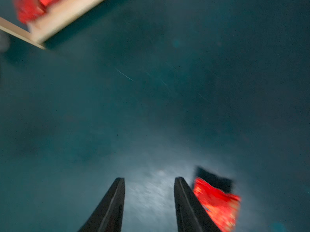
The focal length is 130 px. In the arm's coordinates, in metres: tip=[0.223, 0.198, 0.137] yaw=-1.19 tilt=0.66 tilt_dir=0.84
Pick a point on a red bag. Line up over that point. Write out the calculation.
Red bag: at (217, 202)
Spot straight below the gripper: (171, 154)
Error right in the picture: about 0.061 m
Error up in the picture: about -0.049 m
Picture right, in the arm's axes = (cos(yaw), sin(yaw)) = (cos(-1.19), sin(-1.19)) = (0.372, -0.928)
Picture up, in the arm's axes = (-sin(yaw), cos(yaw)) = (0.928, 0.372)
Move = error right * picture right + error up * picture up = 0.061 * (0.372, -0.928) + (-0.049) * (0.928, 0.372) = (-0.023, -0.075) m
New position = tip + move = (0.223, 0.198) + (-0.023, -0.075) = (0.200, 0.123) m
Length of the move = sqrt((-0.023)^2 + (-0.075)^2) = 0.078 m
Lined up already (within 0.02 m)? 0.078 >= 0.02, so no
